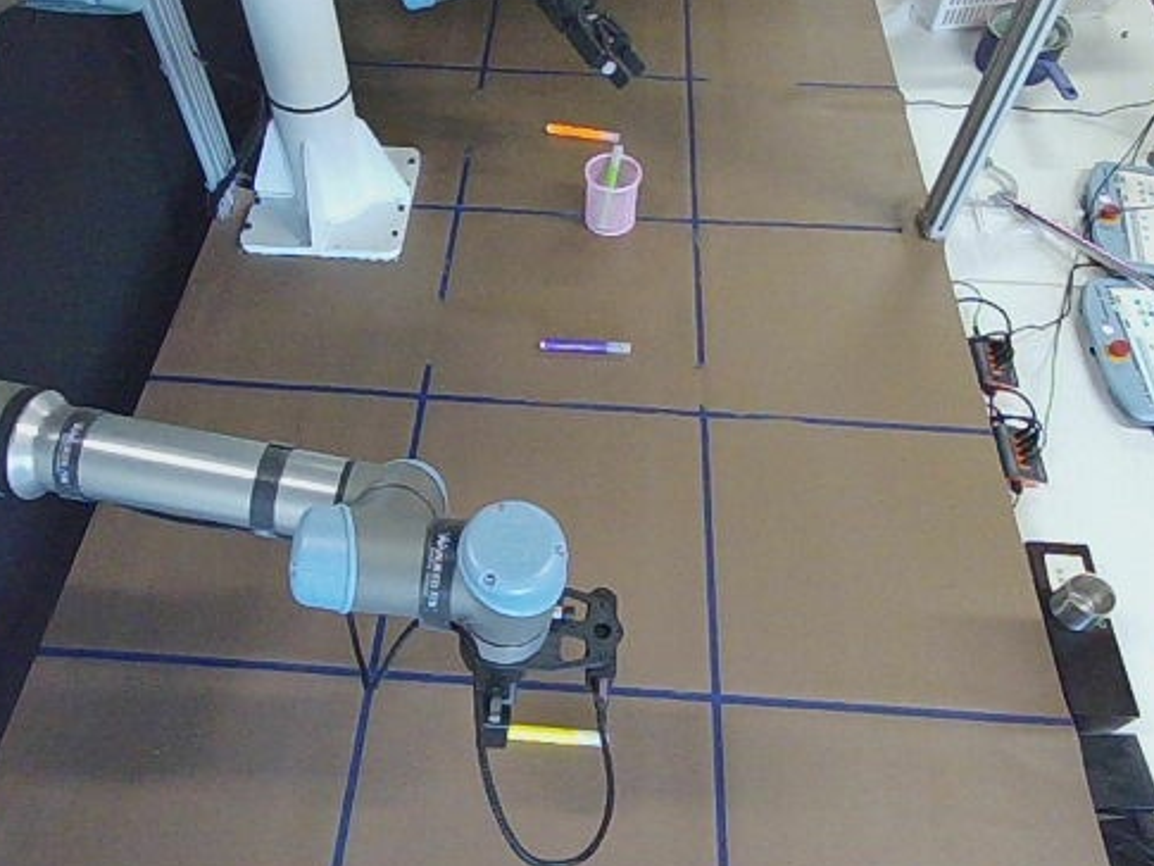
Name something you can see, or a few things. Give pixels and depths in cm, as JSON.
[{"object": "small steel cup", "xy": [1079, 605], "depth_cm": 107.6}, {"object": "black box under cup", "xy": [1093, 667], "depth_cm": 106.5}, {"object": "long metal rod", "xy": [1038, 220], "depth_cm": 158.7}, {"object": "pink mesh pen holder", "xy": [610, 196], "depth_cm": 140.8}]
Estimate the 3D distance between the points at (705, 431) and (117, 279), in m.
0.922
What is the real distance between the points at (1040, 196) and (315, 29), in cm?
133.4
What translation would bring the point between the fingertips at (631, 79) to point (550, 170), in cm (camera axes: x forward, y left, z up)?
27.3, 11.3, -5.0
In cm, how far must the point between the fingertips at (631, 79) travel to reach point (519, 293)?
35.0
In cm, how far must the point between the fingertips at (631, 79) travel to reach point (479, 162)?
37.1
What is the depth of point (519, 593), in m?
0.585
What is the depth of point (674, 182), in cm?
151.9
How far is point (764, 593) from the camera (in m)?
1.082
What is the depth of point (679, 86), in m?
1.685
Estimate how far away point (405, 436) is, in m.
1.219
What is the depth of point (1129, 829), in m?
1.009
